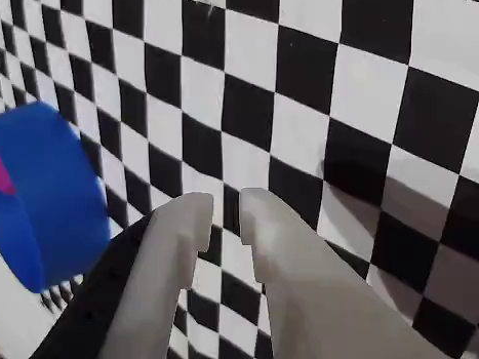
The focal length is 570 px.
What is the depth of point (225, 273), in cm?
20.5
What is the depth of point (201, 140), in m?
0.191
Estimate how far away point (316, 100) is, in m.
0.148
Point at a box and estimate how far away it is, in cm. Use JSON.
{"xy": [53, 196], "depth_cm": 25.2}
